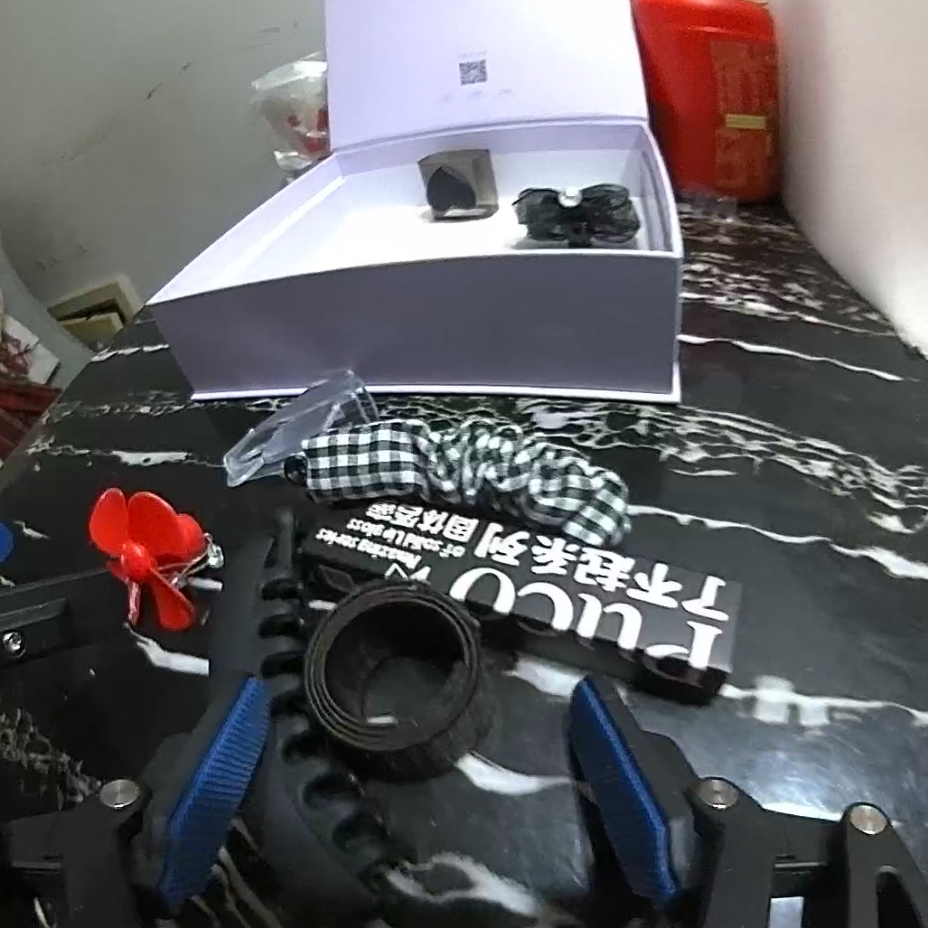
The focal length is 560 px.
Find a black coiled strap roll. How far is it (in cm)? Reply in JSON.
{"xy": [397, 646], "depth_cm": 14.6}
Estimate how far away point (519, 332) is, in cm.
18.5
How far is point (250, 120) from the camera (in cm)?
53.8
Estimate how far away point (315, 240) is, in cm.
33.5
